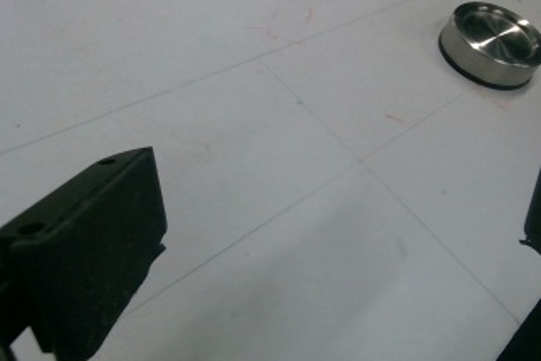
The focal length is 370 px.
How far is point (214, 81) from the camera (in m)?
0.20
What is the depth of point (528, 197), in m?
0.21
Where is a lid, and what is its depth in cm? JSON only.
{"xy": [494, 44], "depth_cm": 25.1}
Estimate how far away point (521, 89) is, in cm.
25.9
